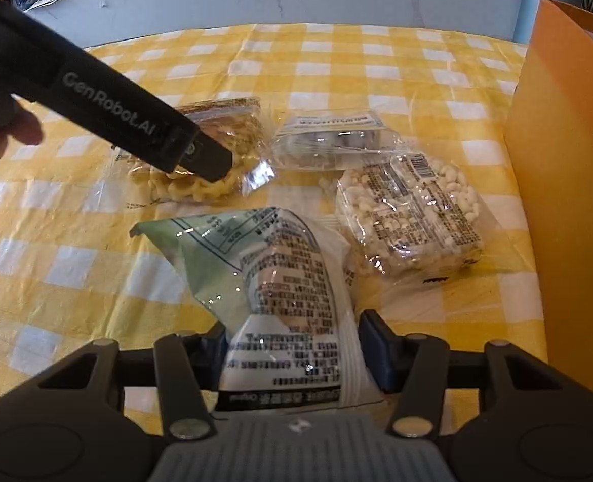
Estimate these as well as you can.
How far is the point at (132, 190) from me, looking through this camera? 22.6 centimeters
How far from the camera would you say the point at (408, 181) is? 18.9 centimeters
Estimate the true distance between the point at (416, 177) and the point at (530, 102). 9.7 centimeters
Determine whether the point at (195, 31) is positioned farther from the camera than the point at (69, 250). yes
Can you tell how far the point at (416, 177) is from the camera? 19.0 centimeters
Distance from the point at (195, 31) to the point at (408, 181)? 34.8 centimeters
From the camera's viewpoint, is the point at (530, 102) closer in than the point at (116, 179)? yes
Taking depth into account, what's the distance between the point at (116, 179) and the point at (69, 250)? 6.1 centimeters
